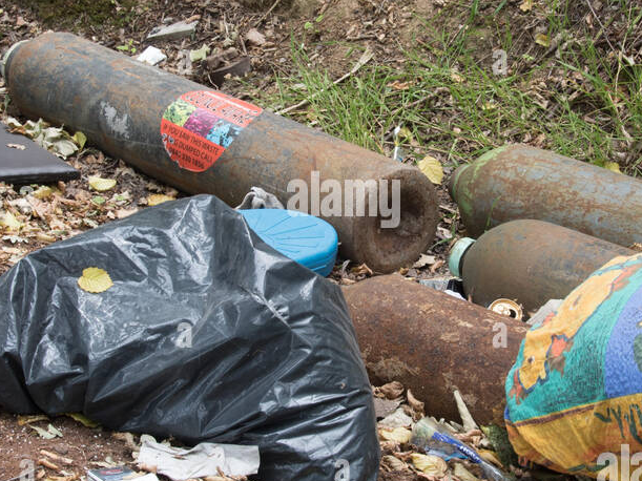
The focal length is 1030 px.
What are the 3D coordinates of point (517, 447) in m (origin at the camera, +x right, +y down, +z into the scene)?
(0.60, 0.63, 3.13)

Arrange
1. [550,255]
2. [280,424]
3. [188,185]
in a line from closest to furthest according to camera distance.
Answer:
[280,424]
[550,255]
[188,185]

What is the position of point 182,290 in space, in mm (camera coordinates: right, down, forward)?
(-403, 145, 3009)

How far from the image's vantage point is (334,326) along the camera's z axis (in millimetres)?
2955

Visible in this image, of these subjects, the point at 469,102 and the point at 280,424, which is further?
the point at 469,102

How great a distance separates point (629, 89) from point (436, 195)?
4.21 feet

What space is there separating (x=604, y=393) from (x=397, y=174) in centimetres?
183

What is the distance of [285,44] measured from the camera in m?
6.14

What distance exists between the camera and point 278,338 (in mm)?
2827

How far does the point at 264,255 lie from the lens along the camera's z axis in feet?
9.86

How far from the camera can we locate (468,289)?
416 cm

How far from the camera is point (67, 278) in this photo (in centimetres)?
299

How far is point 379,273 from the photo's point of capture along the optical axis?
4529mm

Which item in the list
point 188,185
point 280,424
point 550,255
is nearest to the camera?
point 280,424

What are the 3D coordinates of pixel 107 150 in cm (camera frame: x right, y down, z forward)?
(-110, -46, 537)

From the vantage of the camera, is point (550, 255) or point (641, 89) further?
point (641, 89)

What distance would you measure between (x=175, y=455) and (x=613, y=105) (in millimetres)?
3250

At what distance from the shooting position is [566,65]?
5.34m

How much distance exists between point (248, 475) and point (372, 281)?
1.18 meters

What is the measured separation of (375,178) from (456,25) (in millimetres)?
1707

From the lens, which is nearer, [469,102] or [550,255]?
[550,255]

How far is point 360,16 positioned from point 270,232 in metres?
2.29

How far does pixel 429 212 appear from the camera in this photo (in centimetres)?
462
